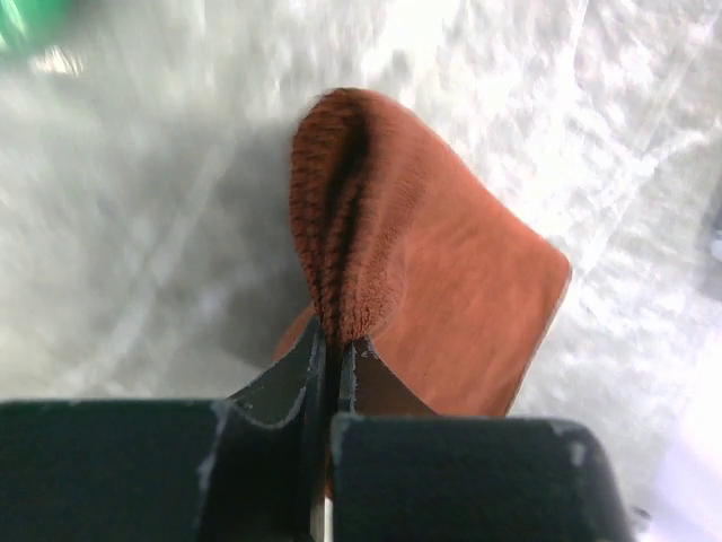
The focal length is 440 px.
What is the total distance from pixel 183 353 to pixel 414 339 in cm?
13.4

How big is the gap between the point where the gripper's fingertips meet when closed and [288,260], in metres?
0.082

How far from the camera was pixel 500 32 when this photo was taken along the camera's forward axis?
251mm

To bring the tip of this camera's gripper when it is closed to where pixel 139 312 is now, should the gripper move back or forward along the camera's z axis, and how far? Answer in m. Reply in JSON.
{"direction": "forward", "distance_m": 0.041}

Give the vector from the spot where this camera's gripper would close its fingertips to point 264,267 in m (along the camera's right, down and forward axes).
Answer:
(-0.040, -0.021, 0.067)

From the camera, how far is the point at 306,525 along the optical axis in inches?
2.89

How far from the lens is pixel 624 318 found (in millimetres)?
445

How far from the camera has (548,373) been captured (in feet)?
1.294

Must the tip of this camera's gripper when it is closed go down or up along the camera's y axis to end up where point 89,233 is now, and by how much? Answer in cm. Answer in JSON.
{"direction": "up", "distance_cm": 3.4}

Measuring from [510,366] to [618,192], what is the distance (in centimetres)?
17.5

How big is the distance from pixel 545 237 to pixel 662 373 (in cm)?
35.8

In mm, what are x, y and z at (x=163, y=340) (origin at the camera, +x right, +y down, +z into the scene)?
(-89, 30, 200)

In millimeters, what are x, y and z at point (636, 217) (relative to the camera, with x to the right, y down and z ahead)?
(252, -51, 398)

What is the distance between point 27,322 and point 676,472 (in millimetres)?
821

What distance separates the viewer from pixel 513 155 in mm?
287

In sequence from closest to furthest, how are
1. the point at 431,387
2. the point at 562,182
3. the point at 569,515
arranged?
the point at 569,515, the point at 431,387, the point at 562,182

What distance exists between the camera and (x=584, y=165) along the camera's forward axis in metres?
0.332

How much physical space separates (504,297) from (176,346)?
0.720 ft

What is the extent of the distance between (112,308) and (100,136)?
70mm

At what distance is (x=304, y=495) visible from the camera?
0.062 meters

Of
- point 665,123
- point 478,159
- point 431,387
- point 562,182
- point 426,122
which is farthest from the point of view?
point 665,123

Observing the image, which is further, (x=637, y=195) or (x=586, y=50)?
(x=637, y=195)

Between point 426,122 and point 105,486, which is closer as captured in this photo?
point 105,486

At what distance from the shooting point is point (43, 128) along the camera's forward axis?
154mm

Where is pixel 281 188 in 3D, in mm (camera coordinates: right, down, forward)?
(-37, -40, 209)

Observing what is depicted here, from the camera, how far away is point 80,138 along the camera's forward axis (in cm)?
16.1

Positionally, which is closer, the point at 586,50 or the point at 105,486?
the point at 105,486
